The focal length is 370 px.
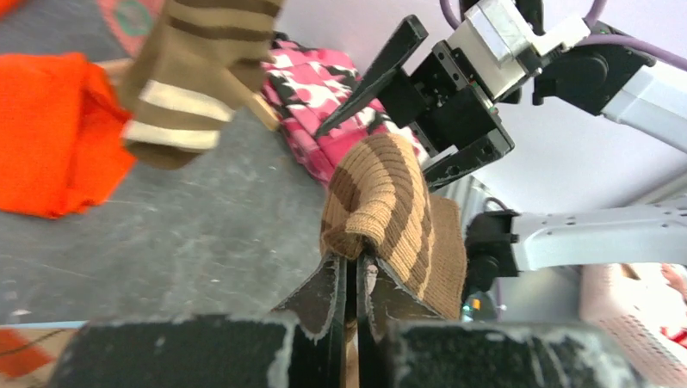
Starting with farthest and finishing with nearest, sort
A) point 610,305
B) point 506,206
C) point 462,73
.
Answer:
1. point 506,206
2. point 610,305
3. point 462,73

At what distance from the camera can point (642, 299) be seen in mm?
621

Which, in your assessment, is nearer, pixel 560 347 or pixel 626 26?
pixel 560 347

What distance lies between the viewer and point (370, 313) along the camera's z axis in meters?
0.077

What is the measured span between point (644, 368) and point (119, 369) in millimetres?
847

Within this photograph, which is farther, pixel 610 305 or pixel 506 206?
pixel 506 206

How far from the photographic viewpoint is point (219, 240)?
1.442 ft

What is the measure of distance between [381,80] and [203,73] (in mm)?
142

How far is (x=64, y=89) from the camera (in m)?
0.403

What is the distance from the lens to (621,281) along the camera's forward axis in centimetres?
65.0

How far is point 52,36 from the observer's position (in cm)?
49.1

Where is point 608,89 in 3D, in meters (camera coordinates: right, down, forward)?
(0.226, -0.089, 0.307)

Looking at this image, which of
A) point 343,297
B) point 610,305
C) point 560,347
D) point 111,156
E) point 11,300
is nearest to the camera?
point 560,347

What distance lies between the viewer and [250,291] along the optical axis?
421 millimetres

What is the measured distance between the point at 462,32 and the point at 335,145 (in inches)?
12.16

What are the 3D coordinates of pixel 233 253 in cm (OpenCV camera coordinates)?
(-12.8, 6.9, 43.8)

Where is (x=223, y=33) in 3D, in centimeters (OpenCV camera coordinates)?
(-8.7, -11.6, 27.4)

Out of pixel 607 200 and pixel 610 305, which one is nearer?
pixel 610 305

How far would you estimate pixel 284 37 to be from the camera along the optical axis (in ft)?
2.338

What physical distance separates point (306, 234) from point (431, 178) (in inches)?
9.35

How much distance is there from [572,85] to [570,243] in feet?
0.640

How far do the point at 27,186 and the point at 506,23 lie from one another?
0.429 metres

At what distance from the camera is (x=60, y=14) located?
51.9 centimetres
